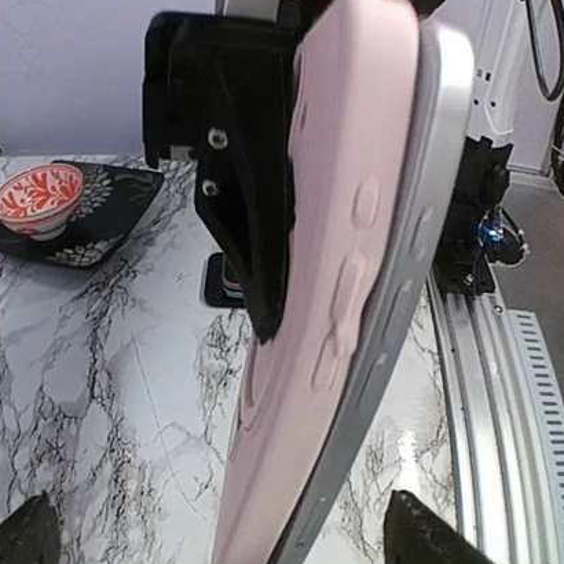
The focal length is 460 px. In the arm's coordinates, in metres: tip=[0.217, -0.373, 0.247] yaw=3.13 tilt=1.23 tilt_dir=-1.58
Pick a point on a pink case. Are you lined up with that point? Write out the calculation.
Pink case: pixel (358, 55)
Where the gripper would land, going straight down: (223, 549)
Offset right in the image: about 0.027 m
Offset up in the image: about 0.044 m
Image right, in the arm's axes = (cos(yaw), sin(yaw)) = (cos(3.13), sin(3.13)) = (-1.000, 0.012)
Image up, in the arm's axes = (-sin(yaw), cos(yaw)) = (-0.012, -1.000)
Move = offset right * image right + offset up * image up = 0.027 * (-1.000, 0.012) + 0.044 * (-0.012, -1.000) = (-0.028, -0.044) m
Target = tip + move = (0.217, -0.373) + (-0.028, -0.044) = (0.189, -0.417) m
Distance to move = sqrt((-0.028)^2 + (-0.044)^2) = 0.052 m
Lined up (within 0.02 m)? 0.052 >= 0.02, so no
